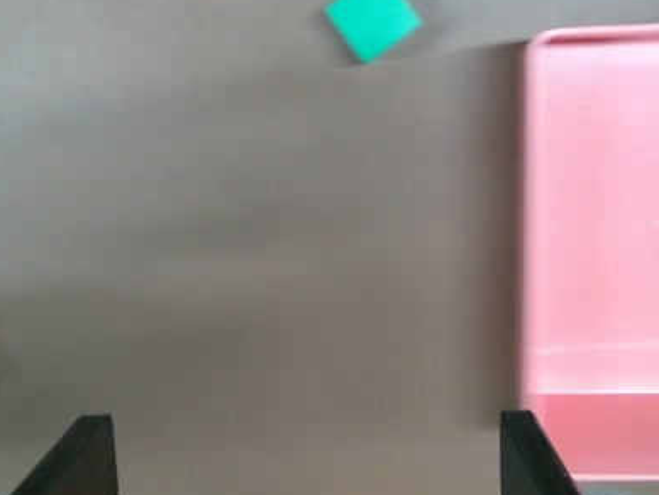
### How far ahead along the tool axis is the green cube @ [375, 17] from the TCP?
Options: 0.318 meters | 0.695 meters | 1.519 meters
0.318 meters

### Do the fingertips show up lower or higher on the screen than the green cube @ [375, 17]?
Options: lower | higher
lower

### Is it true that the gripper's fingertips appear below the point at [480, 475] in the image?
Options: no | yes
no

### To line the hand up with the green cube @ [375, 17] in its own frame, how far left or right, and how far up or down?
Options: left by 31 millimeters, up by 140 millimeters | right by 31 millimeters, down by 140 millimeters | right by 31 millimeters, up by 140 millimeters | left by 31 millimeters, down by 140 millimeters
right by 31 millimeters, up by 140 millimeters

